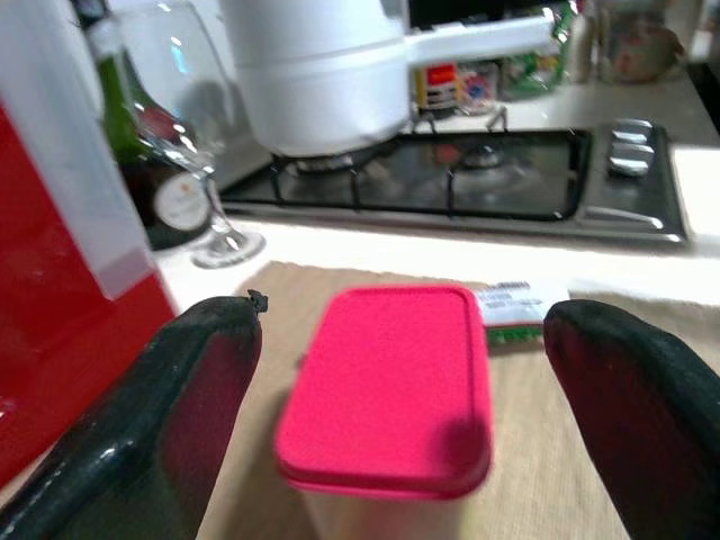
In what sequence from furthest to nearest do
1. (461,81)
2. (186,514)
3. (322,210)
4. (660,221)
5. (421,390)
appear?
(461,81) > (322,210) > (660,221) > (421,390) > (186,514)

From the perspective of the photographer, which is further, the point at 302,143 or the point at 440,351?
the point at 302,143

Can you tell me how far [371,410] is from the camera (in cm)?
14.2

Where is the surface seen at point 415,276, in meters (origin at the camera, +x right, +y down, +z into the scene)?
(0.038, 0.001, 0.328)

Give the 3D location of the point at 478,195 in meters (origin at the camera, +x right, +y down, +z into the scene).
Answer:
(0.102, -0.070, 0.401)

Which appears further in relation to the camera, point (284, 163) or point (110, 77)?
point (284, 163)

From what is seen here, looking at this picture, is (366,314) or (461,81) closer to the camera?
(366,314)

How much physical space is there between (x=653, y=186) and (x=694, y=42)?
0.557 meters

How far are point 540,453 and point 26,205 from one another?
0.250m

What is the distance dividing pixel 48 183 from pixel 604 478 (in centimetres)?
24.8

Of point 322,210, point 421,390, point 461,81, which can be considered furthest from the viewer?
point 461,81

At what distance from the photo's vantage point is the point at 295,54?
0.418m

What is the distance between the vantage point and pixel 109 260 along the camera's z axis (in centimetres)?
25.2

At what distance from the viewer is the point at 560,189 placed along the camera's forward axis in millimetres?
382

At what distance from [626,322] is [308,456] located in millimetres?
92

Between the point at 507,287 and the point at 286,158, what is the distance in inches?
13.30

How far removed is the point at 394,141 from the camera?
1.807 feet

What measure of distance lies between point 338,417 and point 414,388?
1.02 inches

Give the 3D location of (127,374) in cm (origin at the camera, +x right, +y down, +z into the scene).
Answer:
(-3.4, 1.4, 6.6)

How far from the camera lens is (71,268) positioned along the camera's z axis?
9.08 inches

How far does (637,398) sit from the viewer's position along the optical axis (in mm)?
69

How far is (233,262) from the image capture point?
15.29 inches

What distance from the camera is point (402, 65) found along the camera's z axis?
1.577 ft
